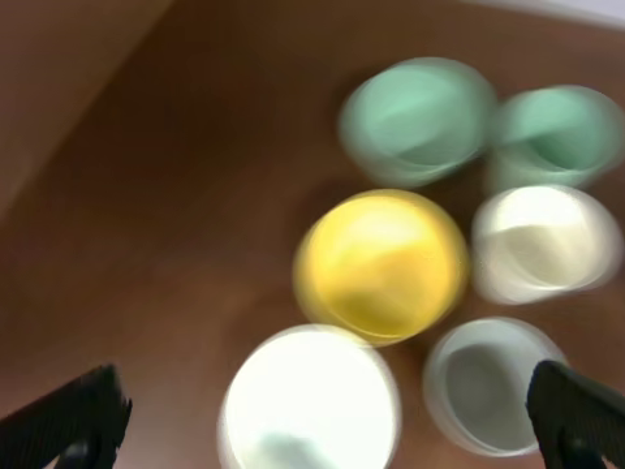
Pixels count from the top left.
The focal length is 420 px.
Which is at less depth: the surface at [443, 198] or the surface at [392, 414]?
surface at [392, 414]

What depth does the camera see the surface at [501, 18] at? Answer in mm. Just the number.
468

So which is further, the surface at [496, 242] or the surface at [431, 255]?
surface at [431, 255]

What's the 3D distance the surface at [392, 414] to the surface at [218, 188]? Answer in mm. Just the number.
267

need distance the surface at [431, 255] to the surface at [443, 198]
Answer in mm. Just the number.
66

